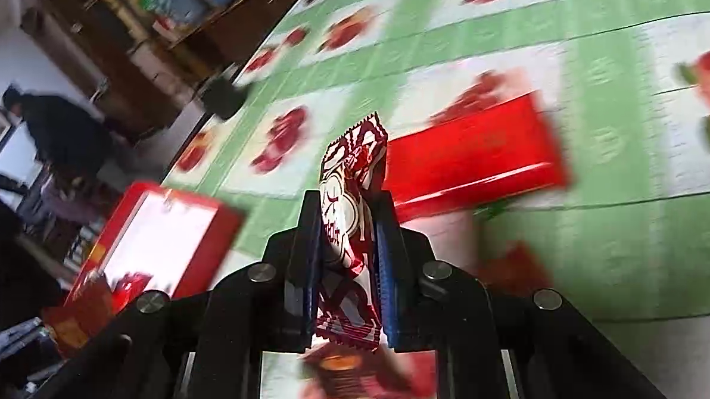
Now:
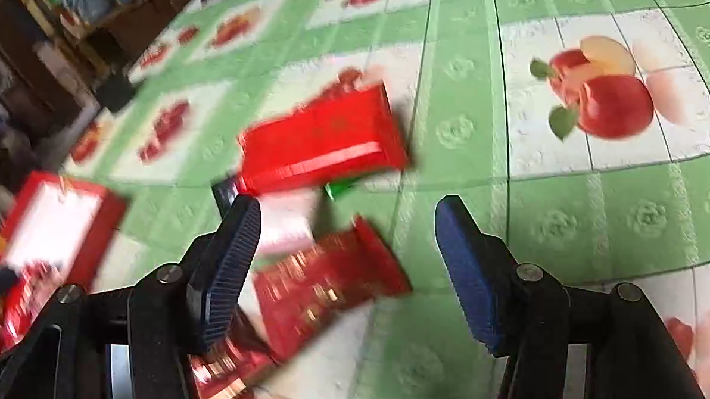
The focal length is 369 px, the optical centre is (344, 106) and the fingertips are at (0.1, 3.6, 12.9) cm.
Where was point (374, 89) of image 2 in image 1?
[524, 96]
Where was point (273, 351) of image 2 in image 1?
[414, 390]
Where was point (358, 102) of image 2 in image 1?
[510, 111]
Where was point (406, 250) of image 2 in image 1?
[571, 280]
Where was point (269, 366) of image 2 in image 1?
out of view
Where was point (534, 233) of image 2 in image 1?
[687, 258]
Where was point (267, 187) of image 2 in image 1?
[415, 206]
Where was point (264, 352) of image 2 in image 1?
[403, 390]
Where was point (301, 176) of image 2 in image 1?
[452, 194]
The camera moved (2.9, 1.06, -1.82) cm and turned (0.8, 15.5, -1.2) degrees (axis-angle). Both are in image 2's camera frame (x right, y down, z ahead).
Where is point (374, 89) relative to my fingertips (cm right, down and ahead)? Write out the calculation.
Match in image 1: (524, 96)
Lens distortion: too large to triangulate
Depth ≈ 22.0 cm
Right of the camera = (x − centre x) × depth / focal length = (374 − 344) × 22.0 / 369 = 1.8 cm
Down from the camera = (y − centre y) × depth / focal length = (89 − 106) × 22.0 / 369 = -1.0 cm
Offset = (right, down, depth) − fingertips = (1.8, -1.0, 22.0) − (0.1, 3.6, 12.9) = (1.7, -4.6, 9.1) cm
Between the fingers? no
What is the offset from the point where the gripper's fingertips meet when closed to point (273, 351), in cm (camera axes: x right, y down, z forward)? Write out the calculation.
Match in image 1: (414, 390)
Lens distortion: too large to triangulate
Depth ≈ 14.9 cm
Right of the camera ≈ -3.5 cm
Down from the camera ≈ 12.0 cm
Offset = (right, down, depth) − fingertips = (-3.5, 12.0, 14.9) − (0.1, 3.6, 12.9) = (-3.6, 8.4, 2.0) cm
Between the fingers? no
